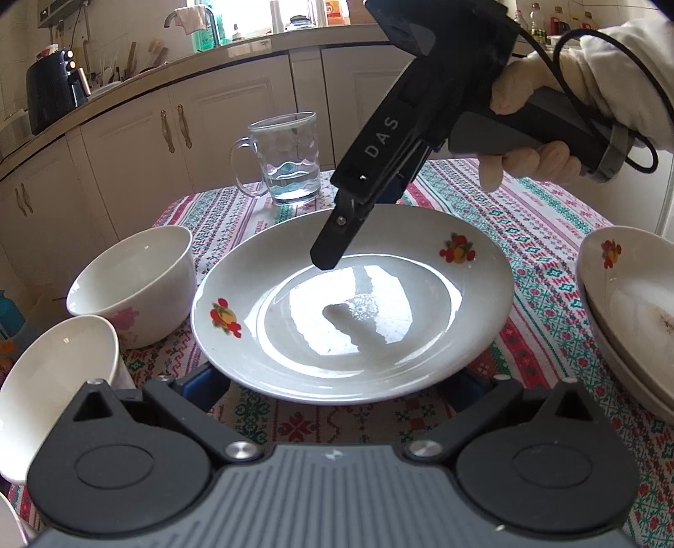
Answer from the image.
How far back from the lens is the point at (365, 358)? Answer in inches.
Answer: ~6.3 in.
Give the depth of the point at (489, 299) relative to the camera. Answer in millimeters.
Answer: ~142 mm.
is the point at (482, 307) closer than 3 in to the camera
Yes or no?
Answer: No.
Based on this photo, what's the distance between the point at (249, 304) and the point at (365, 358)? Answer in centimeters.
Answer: ~7.6 cm.
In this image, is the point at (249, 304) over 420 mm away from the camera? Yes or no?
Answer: No.
